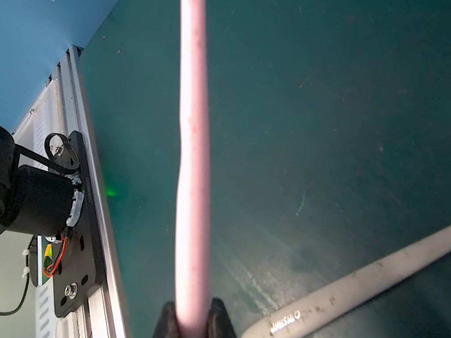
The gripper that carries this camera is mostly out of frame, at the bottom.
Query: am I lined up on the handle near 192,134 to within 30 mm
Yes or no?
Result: no
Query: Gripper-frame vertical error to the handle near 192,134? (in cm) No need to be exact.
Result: up 6
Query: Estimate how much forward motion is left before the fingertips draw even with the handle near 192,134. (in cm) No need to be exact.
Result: 1
